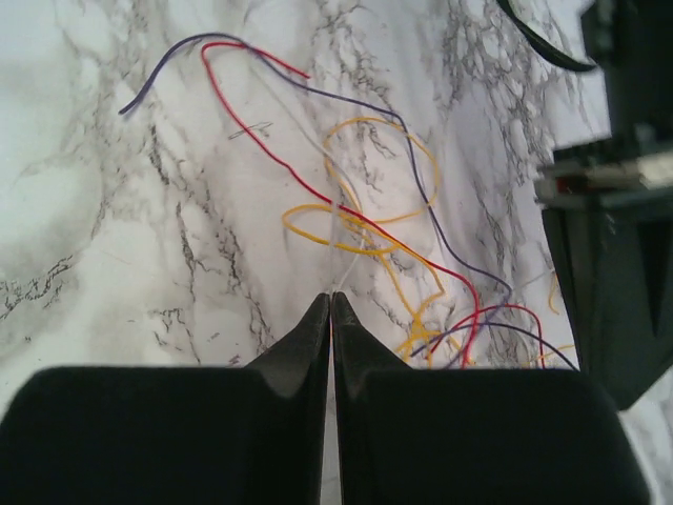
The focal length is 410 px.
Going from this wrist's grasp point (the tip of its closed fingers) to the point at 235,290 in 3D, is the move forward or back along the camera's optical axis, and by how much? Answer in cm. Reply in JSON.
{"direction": "forward", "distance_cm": 5.1}

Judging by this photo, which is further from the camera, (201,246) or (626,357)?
(201,246)

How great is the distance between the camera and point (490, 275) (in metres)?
0.299

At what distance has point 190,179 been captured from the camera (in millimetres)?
201

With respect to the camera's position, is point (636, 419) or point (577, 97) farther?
point (577, 97)

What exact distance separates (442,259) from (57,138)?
222 mm

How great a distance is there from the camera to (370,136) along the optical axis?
27.0 centimetres

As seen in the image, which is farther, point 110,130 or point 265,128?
point 265,128

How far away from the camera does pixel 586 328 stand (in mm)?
146

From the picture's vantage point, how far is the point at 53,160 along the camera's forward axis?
173 mm

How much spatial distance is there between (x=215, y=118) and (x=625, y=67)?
17.9 cm

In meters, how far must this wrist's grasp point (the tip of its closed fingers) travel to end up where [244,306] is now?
0.066

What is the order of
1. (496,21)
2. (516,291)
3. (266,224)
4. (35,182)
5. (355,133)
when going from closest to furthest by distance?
1. (35,182)
2. (266,224)
3. (355,133)
4. (516,291)
5. (496,21)

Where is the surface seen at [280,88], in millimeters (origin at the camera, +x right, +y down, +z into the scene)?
(-34, -98, 242)

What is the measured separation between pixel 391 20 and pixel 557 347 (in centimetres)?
28.2

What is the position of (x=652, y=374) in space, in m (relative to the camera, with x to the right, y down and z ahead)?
(0.112, 0.043, 0.146)

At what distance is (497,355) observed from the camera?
0.929 feet

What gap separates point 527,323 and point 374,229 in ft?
0.484

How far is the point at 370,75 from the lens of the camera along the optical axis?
0.934 feet

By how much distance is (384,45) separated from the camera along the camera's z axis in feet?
0.981

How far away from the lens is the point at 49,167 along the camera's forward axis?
172 mm

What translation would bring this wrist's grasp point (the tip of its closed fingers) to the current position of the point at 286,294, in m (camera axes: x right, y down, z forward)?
(-0.021, 0.002, 0.065)

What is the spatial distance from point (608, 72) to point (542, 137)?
26.5cm

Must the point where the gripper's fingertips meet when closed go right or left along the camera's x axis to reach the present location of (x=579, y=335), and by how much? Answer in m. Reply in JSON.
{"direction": "right", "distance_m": 0.094}

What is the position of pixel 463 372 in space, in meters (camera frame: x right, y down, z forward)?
(0.010, 0.010, 0.034)

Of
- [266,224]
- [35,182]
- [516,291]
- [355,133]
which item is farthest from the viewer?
[516,291]

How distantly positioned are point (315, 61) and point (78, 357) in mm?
211
